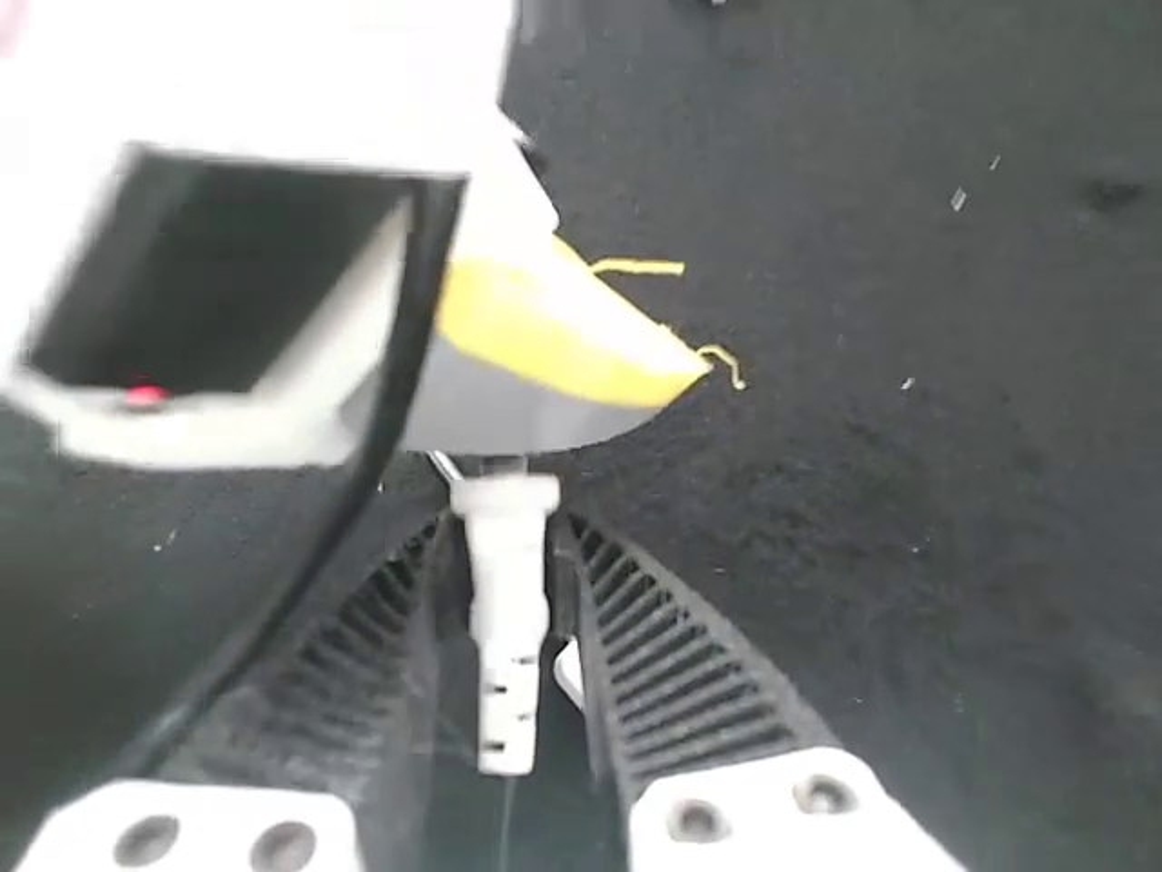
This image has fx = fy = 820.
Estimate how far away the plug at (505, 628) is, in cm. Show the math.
Physical size ~ 4.2 cm
Opposite edges: (505, 473), (505, 774)
Size in the image = 774 - 473 = 301 px
Distance = focal length * physical size / size in the image = 820 * 4.2 / 301 = 11.4 cm
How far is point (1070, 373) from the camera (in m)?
0.23
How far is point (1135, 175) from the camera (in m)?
0.26
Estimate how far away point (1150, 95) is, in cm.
27.6
